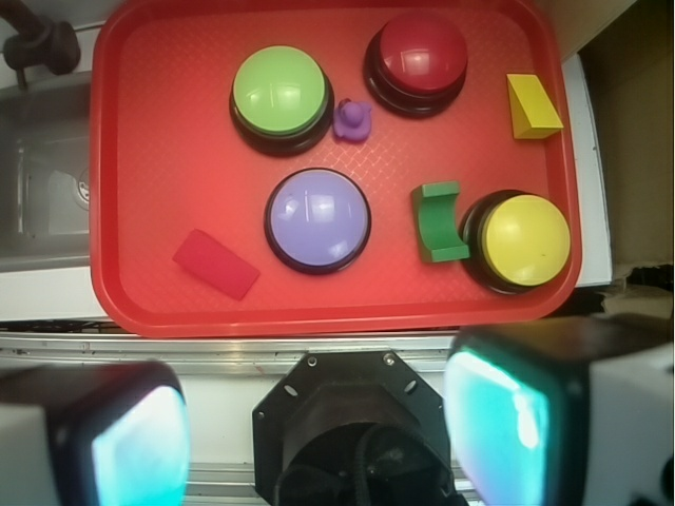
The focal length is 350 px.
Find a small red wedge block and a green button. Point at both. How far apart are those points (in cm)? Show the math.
Small red wedge block: pixel (216, 265), depth ≈ 27.4 cm
Green button: pixel (280, 95), depth ≈ 25.3 cm
Difference in the image plane ≈ 13.6 cm
Depth difference = 27.4 - 25.3 = 2.1 cm
Straight-line distance = sqrt(difference in the image plane^2 + depth difference^2) = sqrt(13.6^2 + 2.1^2) = 13.8 cm
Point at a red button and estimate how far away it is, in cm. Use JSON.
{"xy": [419, 55], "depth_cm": 25.8}
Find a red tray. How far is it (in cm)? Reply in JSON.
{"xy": [138, 127], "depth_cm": 28.8}
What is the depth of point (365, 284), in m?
0.285
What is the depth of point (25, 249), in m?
0.293
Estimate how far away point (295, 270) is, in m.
0.281
